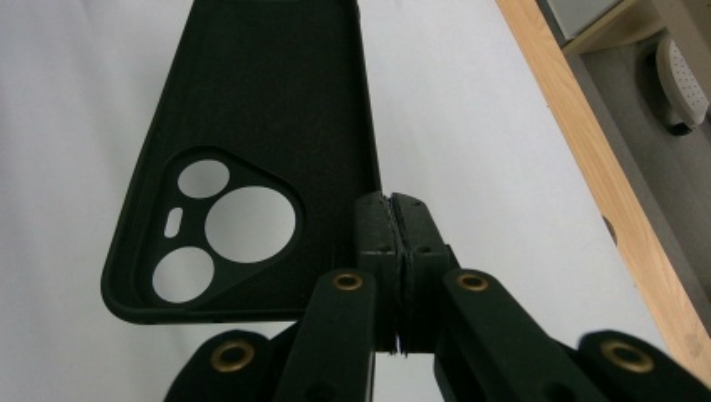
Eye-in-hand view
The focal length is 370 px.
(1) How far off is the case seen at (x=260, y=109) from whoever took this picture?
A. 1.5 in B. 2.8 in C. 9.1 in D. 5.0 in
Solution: D
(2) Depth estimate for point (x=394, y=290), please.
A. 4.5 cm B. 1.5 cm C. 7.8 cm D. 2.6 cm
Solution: C
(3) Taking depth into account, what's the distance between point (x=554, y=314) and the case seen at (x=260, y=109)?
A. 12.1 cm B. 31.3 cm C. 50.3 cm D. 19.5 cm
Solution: B
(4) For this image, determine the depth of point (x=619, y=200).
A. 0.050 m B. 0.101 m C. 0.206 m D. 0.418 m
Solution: D
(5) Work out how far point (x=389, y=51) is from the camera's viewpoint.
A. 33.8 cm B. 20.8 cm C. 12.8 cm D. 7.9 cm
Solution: A
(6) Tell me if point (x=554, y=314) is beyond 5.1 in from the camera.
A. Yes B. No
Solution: A
